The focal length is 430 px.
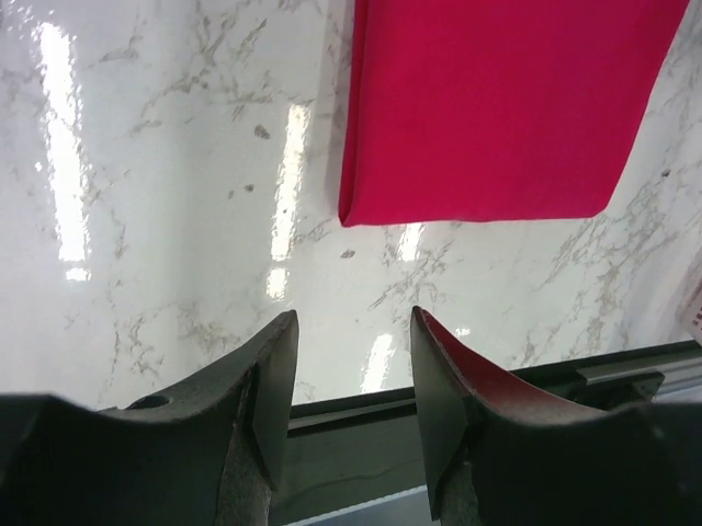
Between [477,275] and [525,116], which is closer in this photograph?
[525,116]

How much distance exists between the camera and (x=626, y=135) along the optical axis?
12.98 inches

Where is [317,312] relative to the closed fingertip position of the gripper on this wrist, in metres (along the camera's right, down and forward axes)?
(-0.028, 0.017, 0.173)

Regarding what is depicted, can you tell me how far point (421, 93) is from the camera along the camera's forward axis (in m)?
0.260

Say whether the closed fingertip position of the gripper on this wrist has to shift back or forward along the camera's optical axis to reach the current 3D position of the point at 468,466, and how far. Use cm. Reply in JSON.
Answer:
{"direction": "back", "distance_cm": 7.5}

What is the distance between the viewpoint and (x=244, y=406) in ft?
0.261

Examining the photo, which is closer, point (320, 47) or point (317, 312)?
point (320, 47)

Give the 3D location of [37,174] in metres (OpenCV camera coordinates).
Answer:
(-0.159, -0.045, 0.212)

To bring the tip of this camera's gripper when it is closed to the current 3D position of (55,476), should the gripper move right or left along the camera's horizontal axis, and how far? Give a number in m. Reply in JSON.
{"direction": "left", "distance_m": 0.024}

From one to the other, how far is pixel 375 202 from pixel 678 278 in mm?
461

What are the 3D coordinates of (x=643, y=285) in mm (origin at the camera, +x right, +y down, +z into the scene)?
(335, 24, 497)

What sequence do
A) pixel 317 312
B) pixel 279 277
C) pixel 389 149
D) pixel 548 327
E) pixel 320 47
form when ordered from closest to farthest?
pixel 320 47 < pixel 389 149 < pixel 279 277 < pixel 317 312 < pixel 548 327

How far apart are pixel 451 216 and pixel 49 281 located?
0.252 m

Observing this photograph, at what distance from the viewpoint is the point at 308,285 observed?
1.007 feet

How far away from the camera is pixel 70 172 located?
217 millimetres

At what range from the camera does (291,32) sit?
229 mm

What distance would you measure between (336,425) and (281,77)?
0.294m

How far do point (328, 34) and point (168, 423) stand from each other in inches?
9.38

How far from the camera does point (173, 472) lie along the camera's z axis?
0.055 m

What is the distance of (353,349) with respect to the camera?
35.4 centimetres

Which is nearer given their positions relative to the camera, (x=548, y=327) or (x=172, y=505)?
(x=172, y=505)

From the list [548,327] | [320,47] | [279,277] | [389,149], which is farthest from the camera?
[548,327]

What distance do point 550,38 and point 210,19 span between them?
0.210 meters

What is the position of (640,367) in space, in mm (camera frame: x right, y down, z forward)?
(390, 142, 587)

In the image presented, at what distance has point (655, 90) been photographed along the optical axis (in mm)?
361

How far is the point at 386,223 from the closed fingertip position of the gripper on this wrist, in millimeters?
148

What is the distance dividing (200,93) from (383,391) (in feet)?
0.947
